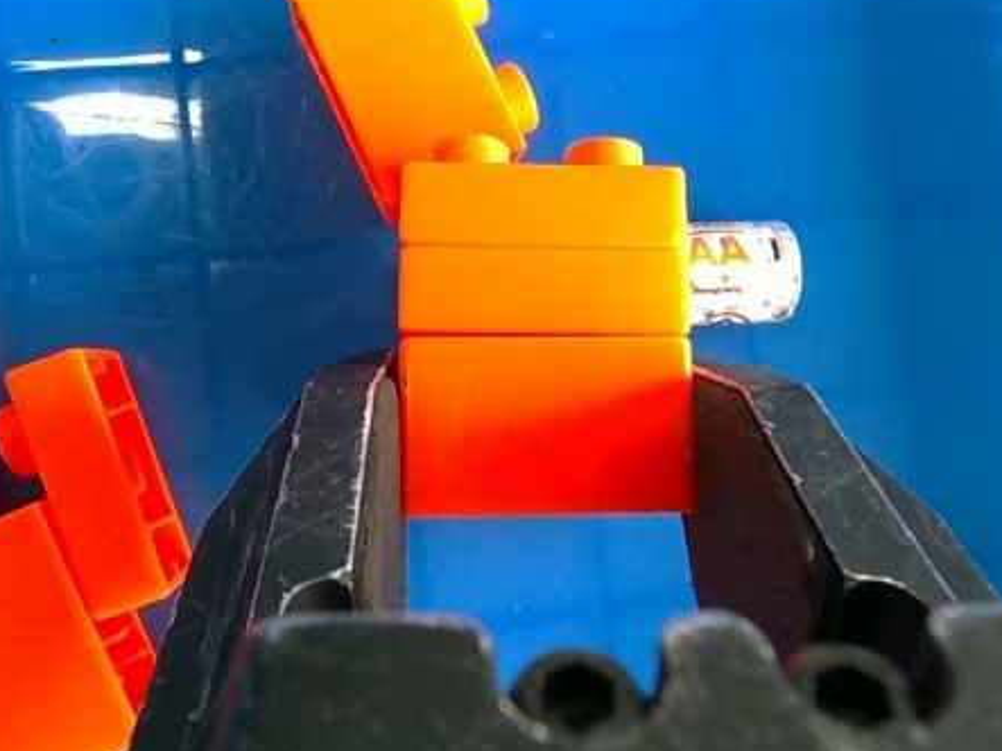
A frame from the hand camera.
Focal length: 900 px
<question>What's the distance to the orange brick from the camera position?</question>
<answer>It's roughly 9.7 cm from the lens.</answer>
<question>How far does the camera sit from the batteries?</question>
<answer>Depth: 11.4 cm.</answer>
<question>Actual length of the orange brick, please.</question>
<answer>3.1 cm.</answer>
